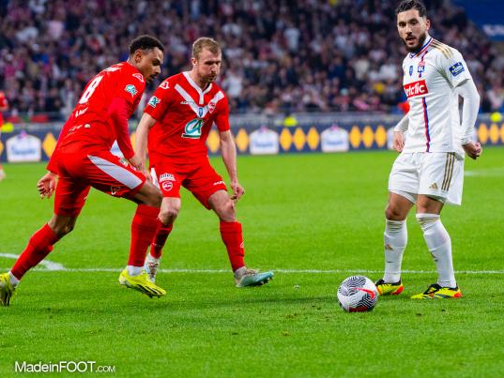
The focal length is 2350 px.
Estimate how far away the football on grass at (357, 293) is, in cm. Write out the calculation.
Edges: (336, 293), (378, 293)
True size: about 28.5 cm
Apparent size = 378 - 336 = 42 px
Depth = focal length * true size / apparent size = 2350 * 28.5 / 42 = 1594.6 cm
